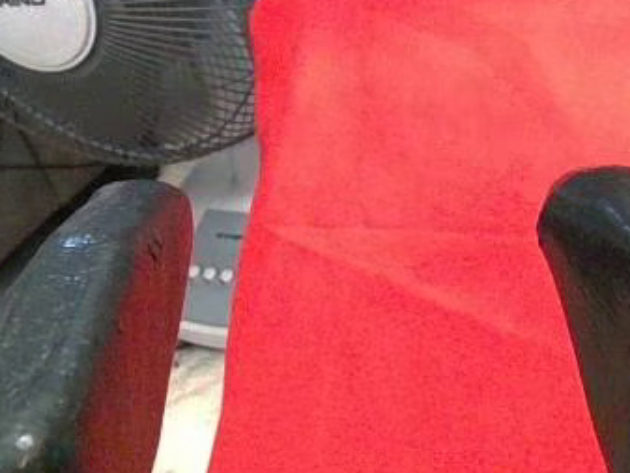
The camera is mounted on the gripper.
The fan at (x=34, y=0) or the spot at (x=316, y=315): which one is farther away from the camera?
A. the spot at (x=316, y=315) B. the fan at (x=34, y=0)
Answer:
B.
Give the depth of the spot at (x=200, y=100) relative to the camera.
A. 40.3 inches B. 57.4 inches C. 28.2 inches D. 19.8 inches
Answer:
D.
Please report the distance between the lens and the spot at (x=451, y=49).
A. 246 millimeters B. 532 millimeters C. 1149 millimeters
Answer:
A.
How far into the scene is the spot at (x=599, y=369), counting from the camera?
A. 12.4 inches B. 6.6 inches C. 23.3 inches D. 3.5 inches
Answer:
D.
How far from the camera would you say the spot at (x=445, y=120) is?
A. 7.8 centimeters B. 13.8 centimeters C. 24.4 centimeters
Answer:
C.
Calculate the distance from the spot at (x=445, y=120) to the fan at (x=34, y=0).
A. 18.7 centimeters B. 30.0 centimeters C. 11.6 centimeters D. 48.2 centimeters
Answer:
B.
